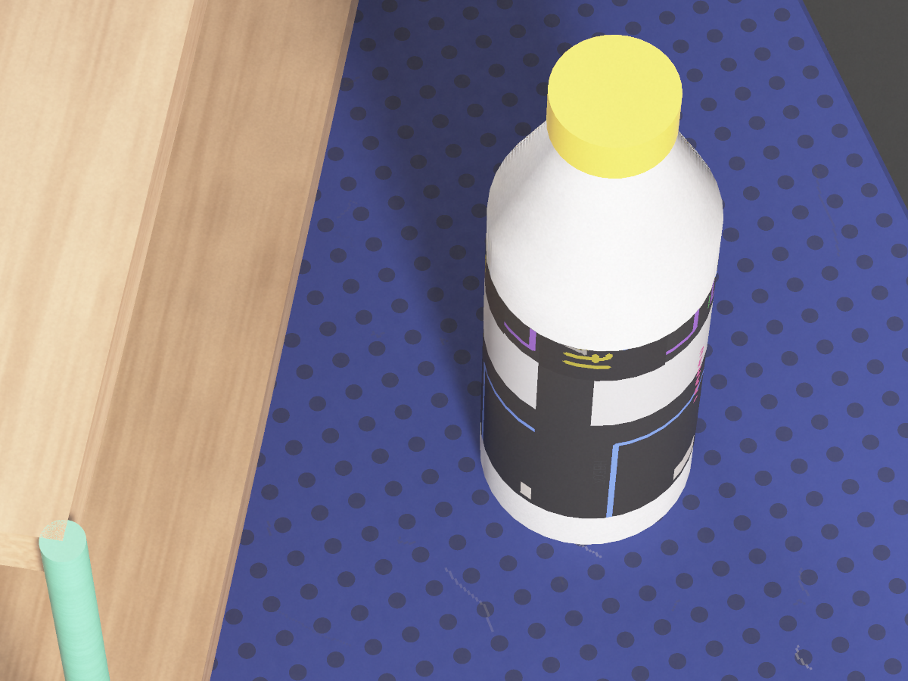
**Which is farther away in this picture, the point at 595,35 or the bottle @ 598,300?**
the point at 595,35

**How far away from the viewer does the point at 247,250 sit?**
40.6 in

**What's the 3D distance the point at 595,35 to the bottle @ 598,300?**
7.8 in

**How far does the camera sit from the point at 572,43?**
42.6 in

